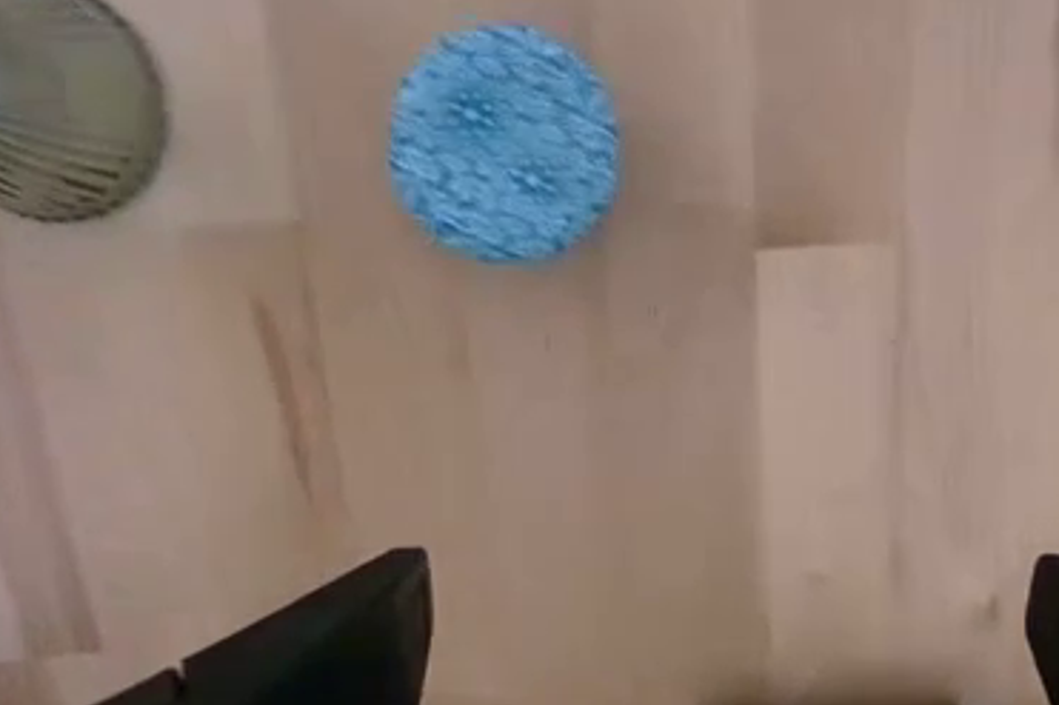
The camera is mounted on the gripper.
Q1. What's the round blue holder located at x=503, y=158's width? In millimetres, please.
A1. Approximately 59 mm.

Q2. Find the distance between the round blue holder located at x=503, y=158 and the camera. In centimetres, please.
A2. Approximately 24.4 cm.

